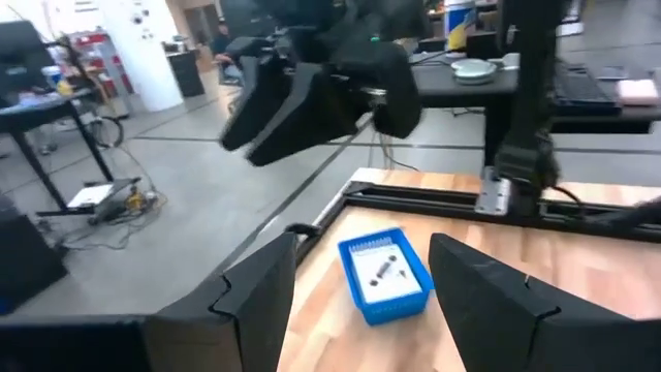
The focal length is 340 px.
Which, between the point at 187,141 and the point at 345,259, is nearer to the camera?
the point at 345,259

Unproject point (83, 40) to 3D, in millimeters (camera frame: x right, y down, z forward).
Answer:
(-3495, -2072, 4622)

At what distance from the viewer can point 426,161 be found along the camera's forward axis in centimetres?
290.5

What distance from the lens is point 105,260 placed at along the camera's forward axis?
229.4 cm

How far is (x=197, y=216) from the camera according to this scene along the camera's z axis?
263.8cm

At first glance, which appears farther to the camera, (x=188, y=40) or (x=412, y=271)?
(x=188, y=40)

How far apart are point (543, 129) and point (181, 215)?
269.4cm

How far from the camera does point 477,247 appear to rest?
58.9 centimetres

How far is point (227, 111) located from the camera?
5296mm

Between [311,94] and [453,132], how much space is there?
3.414m

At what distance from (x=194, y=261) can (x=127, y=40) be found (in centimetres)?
444.5

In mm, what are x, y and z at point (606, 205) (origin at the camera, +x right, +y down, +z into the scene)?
(493, 29, 597)

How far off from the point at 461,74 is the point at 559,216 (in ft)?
1.764

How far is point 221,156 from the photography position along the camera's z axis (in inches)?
146.81

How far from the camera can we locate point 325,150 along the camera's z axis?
11.163 feet

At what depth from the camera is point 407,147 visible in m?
3.235

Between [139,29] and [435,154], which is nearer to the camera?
[435,154]
